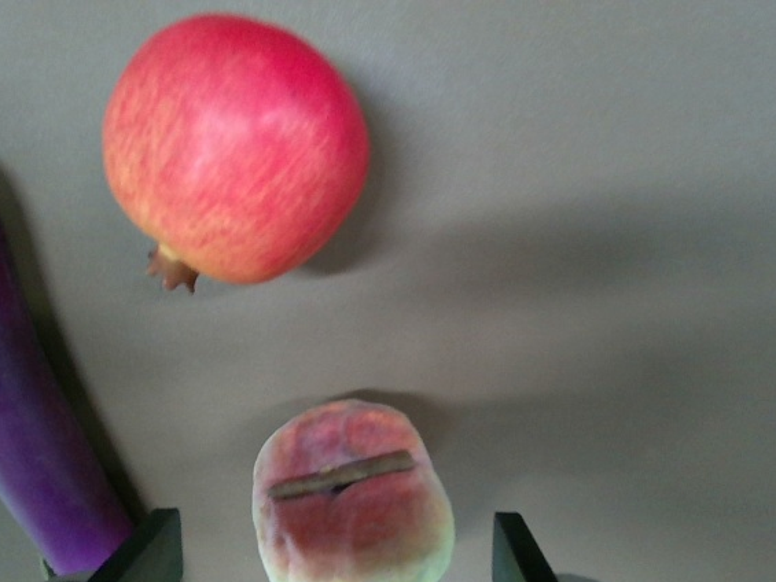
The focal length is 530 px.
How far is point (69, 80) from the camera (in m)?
0.202
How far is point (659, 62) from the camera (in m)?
0.181
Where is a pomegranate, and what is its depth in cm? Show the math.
Position in the image: (238, 150)
Edge pixels: (158, 239), (312, 46)
Span in pixels = sqrt((312 - 158)^2 + (239 - 46)^2) = 247 px
Physical span ≈ 6.8 cm
Distance from the camera = focal length * physical span / span in pixels = 530 * 6.8 / 247 = 14.6 cm
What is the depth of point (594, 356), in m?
0.211
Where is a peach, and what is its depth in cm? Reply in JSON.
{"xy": [353, 515], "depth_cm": 17.0}
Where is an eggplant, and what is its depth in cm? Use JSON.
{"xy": [10, 398], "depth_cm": 20.7}
